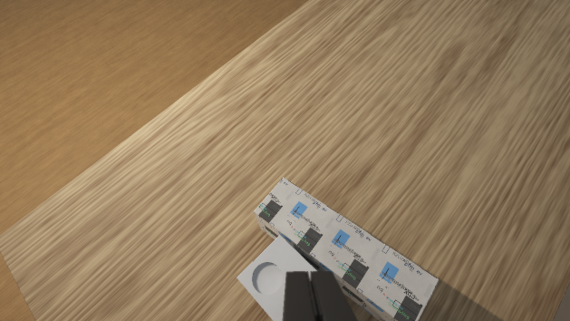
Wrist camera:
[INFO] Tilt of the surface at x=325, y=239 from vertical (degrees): 90°
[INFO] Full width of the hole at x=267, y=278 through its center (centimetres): 3.4cm
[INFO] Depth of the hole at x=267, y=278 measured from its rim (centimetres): 0.4cm
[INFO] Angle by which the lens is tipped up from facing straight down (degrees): 32°
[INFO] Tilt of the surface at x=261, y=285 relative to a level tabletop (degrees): 1°
